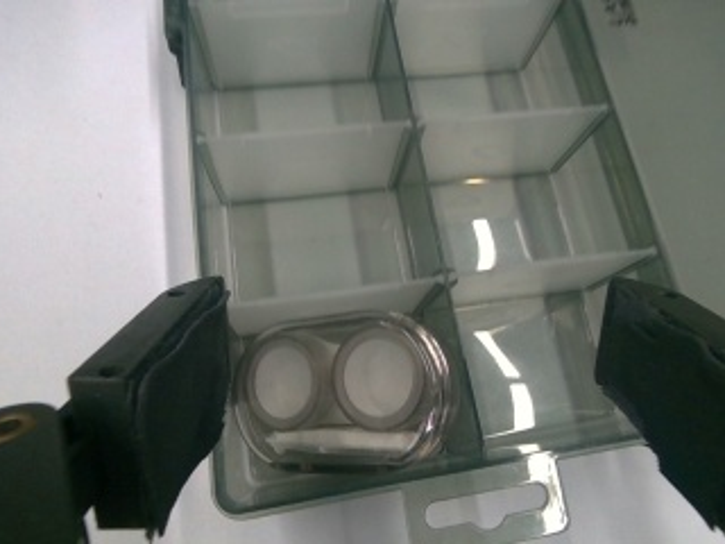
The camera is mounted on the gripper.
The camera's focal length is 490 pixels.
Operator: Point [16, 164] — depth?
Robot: around 17.5 cm
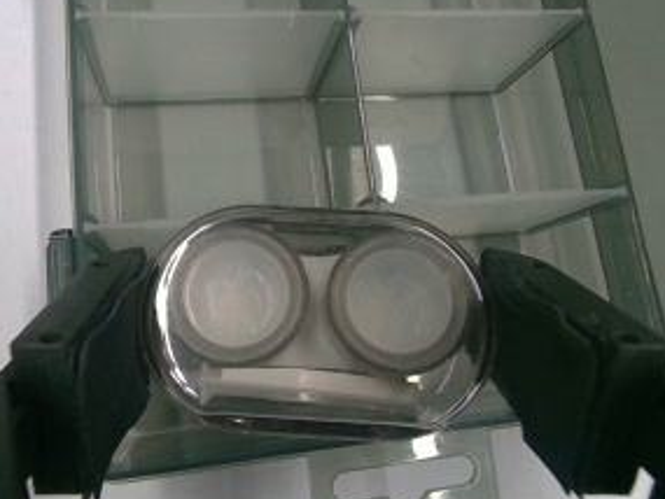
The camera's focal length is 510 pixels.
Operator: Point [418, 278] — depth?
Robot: around 8.1 cm
